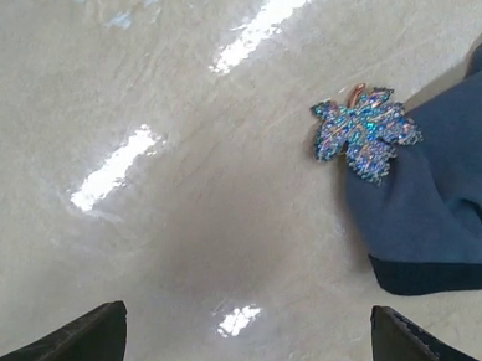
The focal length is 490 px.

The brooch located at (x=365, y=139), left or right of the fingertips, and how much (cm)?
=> 4 centimetres to the right
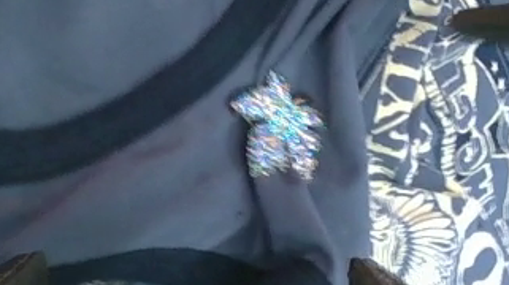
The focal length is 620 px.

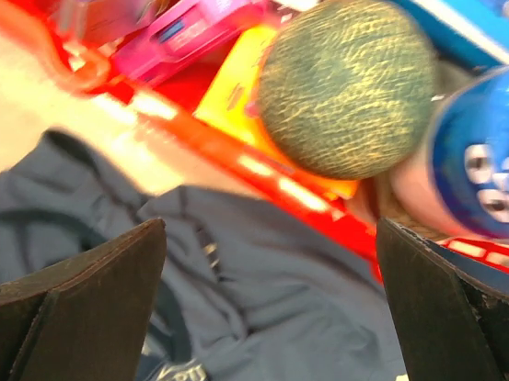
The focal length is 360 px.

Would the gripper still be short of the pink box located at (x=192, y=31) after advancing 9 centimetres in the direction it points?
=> yes
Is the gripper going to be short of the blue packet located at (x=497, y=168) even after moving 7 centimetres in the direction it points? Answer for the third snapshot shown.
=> no
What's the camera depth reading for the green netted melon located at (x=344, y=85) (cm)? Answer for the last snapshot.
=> 20 centimetres
